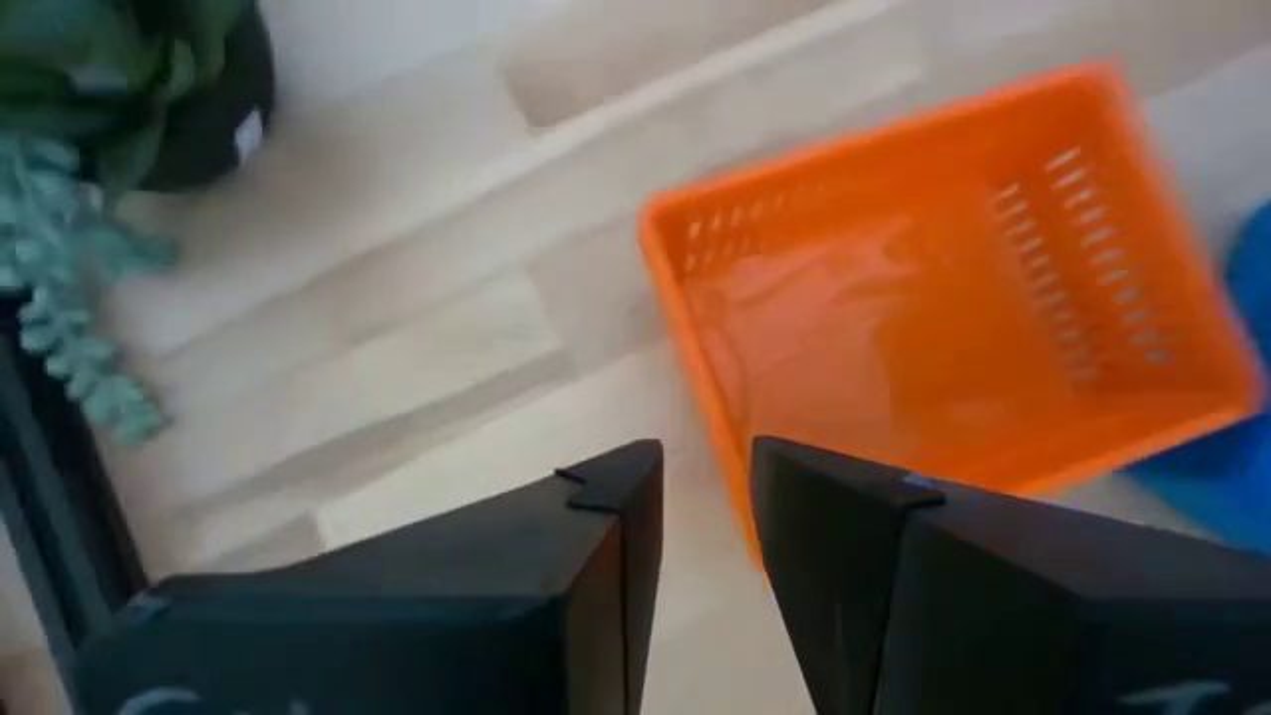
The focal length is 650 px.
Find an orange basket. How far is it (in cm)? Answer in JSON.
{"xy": [946, 308], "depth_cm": 24.8}
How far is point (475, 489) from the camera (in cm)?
23.1
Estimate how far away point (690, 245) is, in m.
0.214
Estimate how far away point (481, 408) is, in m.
0.235
